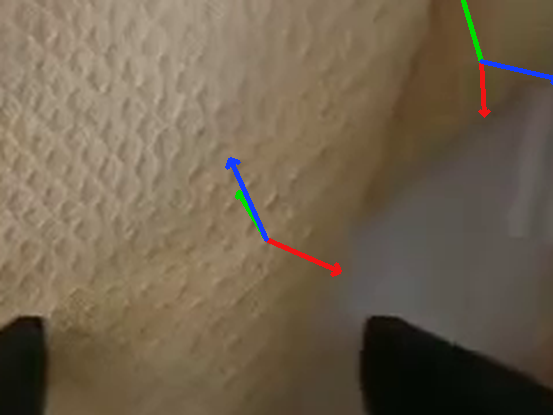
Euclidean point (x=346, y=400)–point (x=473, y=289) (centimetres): 2.8
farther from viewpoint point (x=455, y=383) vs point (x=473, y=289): point (x=473, y=289)
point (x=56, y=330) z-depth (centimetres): 12.3
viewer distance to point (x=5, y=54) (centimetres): 12.7
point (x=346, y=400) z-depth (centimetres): 13.0
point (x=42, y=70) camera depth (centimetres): 12.6
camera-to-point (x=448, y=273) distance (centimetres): 13.2
